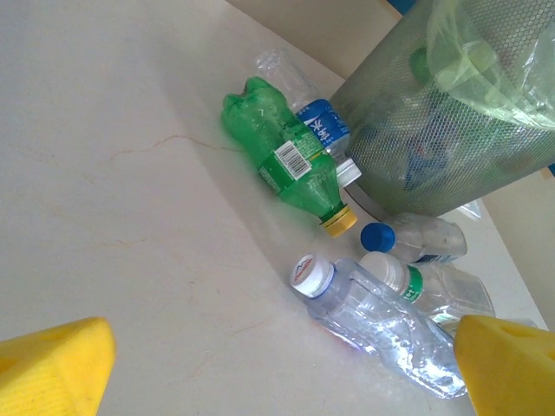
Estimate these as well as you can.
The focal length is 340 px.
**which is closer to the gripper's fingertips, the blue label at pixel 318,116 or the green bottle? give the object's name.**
green bottle

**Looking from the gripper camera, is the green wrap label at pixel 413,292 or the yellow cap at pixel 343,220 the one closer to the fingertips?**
yellow cap

